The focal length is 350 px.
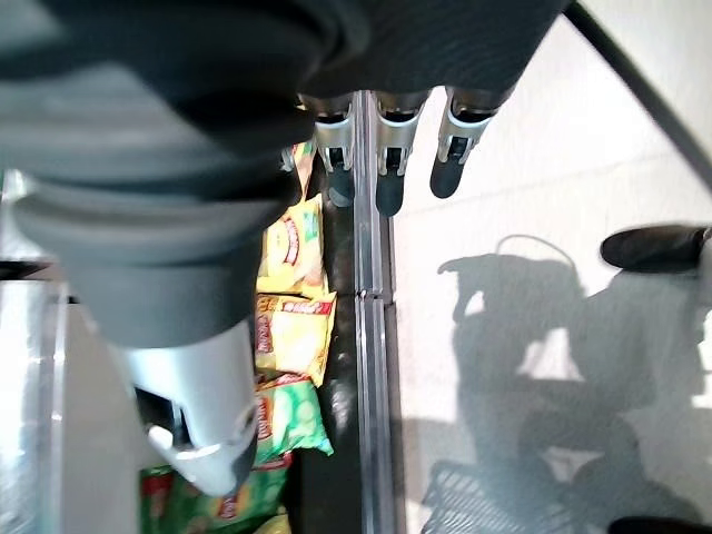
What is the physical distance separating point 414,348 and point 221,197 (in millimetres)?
555

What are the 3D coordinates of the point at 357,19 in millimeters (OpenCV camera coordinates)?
(3, -48, 64)

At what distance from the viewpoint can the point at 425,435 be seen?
1.885 feet

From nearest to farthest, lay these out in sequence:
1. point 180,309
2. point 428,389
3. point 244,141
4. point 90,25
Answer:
1. point 90,25
2. point 244,141
3. point 180,309
4. point 428,389

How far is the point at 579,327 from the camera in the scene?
52.8 centimetres

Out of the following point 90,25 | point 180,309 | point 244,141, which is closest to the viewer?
point 90,25

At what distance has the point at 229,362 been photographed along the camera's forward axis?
117 mm

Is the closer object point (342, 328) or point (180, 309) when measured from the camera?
point (180, 309)

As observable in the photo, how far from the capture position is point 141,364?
0.352 feet

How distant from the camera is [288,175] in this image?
9.3 centimetres

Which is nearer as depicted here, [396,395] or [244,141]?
[244,141]

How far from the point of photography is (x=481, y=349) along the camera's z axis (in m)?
0.57

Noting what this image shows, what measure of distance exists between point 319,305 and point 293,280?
2.89 inches

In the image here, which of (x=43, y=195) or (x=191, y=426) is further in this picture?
(x=191, y=426)

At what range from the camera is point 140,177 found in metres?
0.07

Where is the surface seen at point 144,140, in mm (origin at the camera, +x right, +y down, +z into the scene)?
(-34, -25, 61)

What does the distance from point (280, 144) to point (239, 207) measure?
0.02 metres

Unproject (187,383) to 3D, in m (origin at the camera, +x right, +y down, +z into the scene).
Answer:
(-0.048, 0.032, 0.112)

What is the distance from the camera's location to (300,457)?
627 mm

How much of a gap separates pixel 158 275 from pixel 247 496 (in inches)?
24.10

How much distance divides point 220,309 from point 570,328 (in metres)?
0.58

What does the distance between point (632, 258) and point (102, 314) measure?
0.63m

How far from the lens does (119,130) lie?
60mm
